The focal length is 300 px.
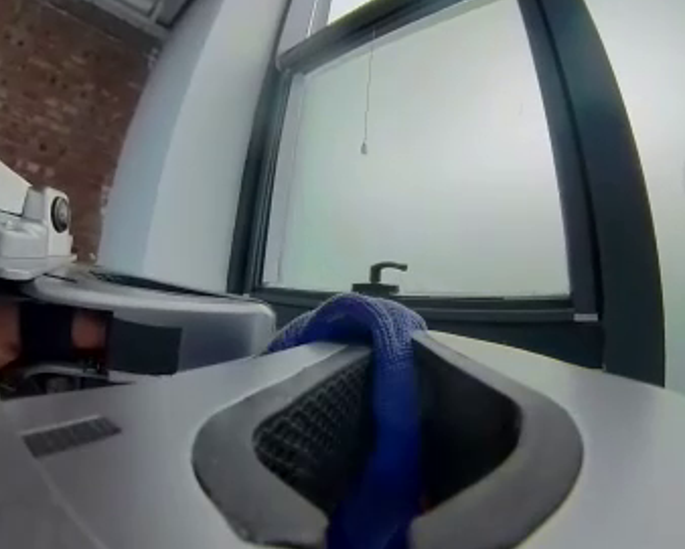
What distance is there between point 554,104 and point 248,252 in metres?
0.852

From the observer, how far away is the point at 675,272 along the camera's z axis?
28.2 cm

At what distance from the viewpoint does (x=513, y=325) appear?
427mm

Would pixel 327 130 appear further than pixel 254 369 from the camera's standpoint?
Yes

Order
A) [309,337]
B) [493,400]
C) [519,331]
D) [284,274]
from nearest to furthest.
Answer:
[493,400], [309,337], [519,331], [284,274]

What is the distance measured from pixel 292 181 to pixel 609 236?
796 millimetres

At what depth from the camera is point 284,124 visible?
89.0cm

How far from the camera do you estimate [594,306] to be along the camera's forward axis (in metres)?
0.343

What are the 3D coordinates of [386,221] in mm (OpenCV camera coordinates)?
(93, -112, 651)

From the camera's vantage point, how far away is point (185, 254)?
0.824 metres

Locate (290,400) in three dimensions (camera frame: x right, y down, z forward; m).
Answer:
(-0.013, 0.031, 0.077)

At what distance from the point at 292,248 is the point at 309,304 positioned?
0.208 metres

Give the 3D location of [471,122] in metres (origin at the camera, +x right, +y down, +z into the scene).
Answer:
(0.254, -0.295, 0.516)

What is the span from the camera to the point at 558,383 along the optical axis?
6.9 cm

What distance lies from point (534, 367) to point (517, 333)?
406mm

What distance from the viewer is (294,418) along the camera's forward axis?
79mm

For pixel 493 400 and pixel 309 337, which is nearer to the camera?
pixel 493 400

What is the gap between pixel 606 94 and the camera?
29.3cm

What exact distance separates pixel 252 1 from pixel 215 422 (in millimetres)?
1337

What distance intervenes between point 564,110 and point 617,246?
0.756 ft

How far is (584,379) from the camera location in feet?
0.220

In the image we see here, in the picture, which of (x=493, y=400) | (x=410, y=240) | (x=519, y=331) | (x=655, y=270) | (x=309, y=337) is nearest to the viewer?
(x=493, y=400)

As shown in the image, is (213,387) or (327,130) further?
(327,130)
